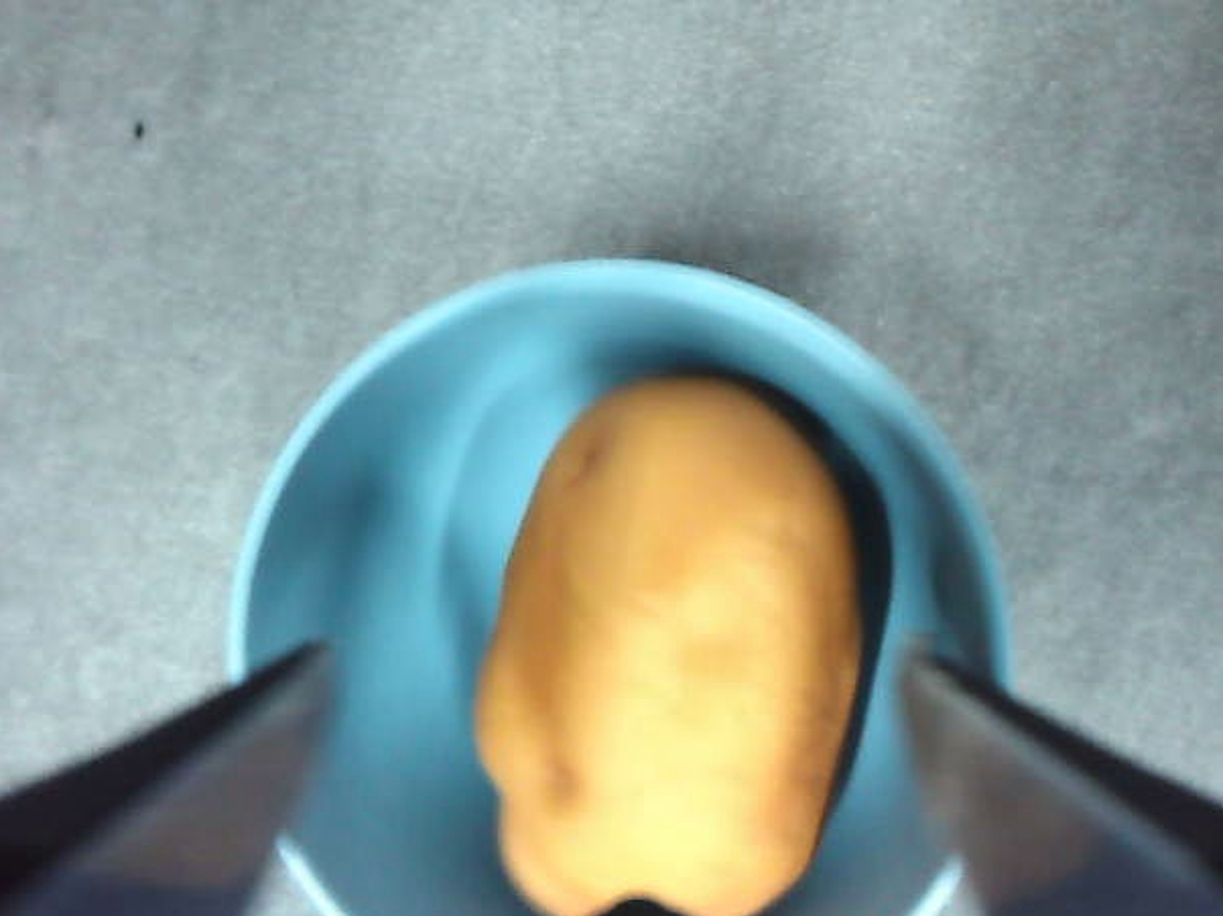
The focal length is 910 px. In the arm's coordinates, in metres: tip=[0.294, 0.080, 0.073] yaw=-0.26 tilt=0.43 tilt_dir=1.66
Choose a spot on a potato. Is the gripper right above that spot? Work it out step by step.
Potato: pixel (673, 650)
Going straight down, the gripper lands at: (628, 659)
Offset right in the picture ≈ 0.006 m
Offset up in the picture ≈ 0.002 m
Picture right, in the arm's axes = (cos(yaw), sin(yaw)) = (cos(-0.26), sin(-0.26)) = (0.966, -0.257)
Picture up, in the arm's axes = (-sin(yaw), cos(yaw)) = (0.257, 0.966)
Move = offset right × picture right + offset up × picture up = 0.006 × (0.966, -0.257) + 0.002 × (0.257, 0.966) = (0.006, 0.000) m
New position = tip + move = (0.294, 0.080) + (0.006, 0.000) = (0.300, 0.080) m
Distance to move = √(0.006² + 0.000²) = 0.006 m
Lined up (within 0.02 m)? 0.006 < 0.02, so yes
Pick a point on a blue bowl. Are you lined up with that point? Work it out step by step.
Blue bowl: pixel (368, 610)
Going straight down, the gripper lands at: (628, 659)
Offset right in the picture ≈ -0.057 m
Offset up in the picture ≈ 0.003 m
Picture right, in the arm's axes = (cos(yaw), sin(yaw)) = (cos(-0.26), sin(-0.26)) = (0.966, -0.257)
Picture up, in the arm's axes = (-sin(yaw), cos(yaw)) = (0.257, 0.966)
Move = offset right × picture right + offset up × picture up = -0.057 × (0.966, -0.257) + 0.003 × (0.257, 0.966) = (-0.054, 0.018) m
New position = tip + move = (0.294, 0.080) + (-0.054, 0.018) = (0.240, 0.098) m
Distance to move = √((-0.054)² + 0.018²) = 0.057 m
Lined up (within 0.02 m)? 0.057 ≥ 0.02, so no
